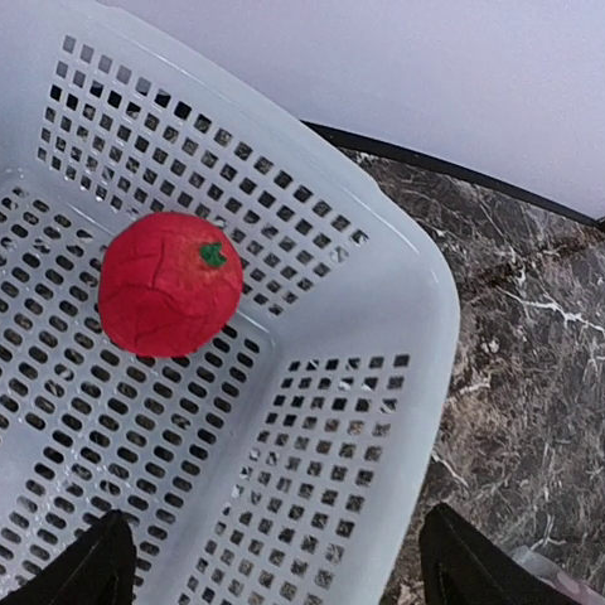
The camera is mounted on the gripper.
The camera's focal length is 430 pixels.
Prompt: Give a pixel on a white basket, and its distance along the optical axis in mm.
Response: (381, 315), 195 mm

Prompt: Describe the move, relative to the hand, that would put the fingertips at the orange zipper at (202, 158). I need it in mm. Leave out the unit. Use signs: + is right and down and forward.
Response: Not in frame

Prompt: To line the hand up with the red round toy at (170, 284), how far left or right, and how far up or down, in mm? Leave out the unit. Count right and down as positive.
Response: [-41, -28]

